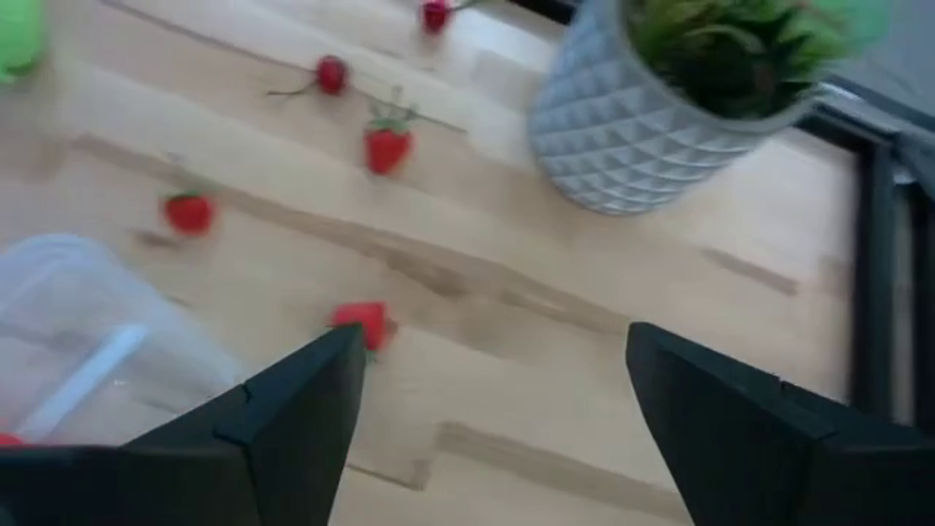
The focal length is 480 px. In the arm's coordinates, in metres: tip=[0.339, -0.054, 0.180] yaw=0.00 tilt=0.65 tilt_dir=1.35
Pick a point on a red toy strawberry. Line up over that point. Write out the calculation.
Red toy strawberry: pixel (387, 138)
Spot straight below the gripper: (430, 373)
Gap right in the image ≈ -0.032 m
Gap up in the image ≈ 0.143 m
Image right, in the arm's axes = (cos(yaw), sin(yaw)) = (cos(0.00), sin(0.00)) = (1.000, 0.000)
Image up, in the arm's axes = (-sin(yaw), cos(yaw)) = (0.000, 1.000)
Move = gap right × image right + gap up × image up = -0.032 × (1.000, 0.000) + 0.143 × (0.000, 1.000) = (-0.032, 0.143) m
Goal = tip + move = (0.339, -0.054) + (-0.032, 0.143) = (0.307, 0.089) m
Length of the move = √((-0.032)² + 0.143²) = 0.147 m
Lined up before moving (within 0.02 m)? 0.147 ≥ 0.02, so no
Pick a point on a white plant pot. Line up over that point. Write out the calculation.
White plant pot: pixel (631, 145)
Spot straight below the gripper: (430, 373)
Gap right in the image ≈ 0.101 m
Gap up in the image ≈ 0.120 m
Image right, in the arm's axes = (cos(yaw), sin(yaw)) = (cos(0.00), sin(0.00)) = (1.000, 0.000)
Image up, in the arm's axes = (-sin(yaw), cos(yaw)) = (0.000, 1.000)
Move = gap right × image right + gap up × image up = 0.101 × (1.000, 0.000) + 0.120 × (0.000, 1.000) = (0.101, 0.120) m
Goal = tip + move = (0.339, -0.054) + (0.101, 0.120) = (0.440, 0.066) m
Length of the move = √(0.101² + 0.120²) = 0.157 m
Lined up before moving (within 0.02 m)? 0.157 ≥ 0.02, so no
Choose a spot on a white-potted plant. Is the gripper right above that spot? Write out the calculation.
White-potted plant: pixel (687, 75)
Spot straight below the gripper: (430, 373)
Gap right in the image ≈ 0.110 m
Gap up in the image ≈ 0.137 m
Image right, in the arm's axes = (cos(yaw), sin(yaw)) = (cos(0.00), sin(0.00)) = (1.000, 0.000)
Image up, in the arm's axes = (-sin(yaw), cos(yaw)) = (0.000, 1.000)
Move = gap right × image right + gap up × image up = 0.110 × (1.000, 0.000) + 0.137 × (0.000, 1.000) = (0.110, 0.137) m
Goal = tip + move = (0.339, -0.054) + (0.110, 0.137) = (0.449, 0.083) m
Length of the move = √(0.110² + 0.137²) = 0.176 m
Lined up (within 0.02 m)? 0.176 ≥ 0.02, so no
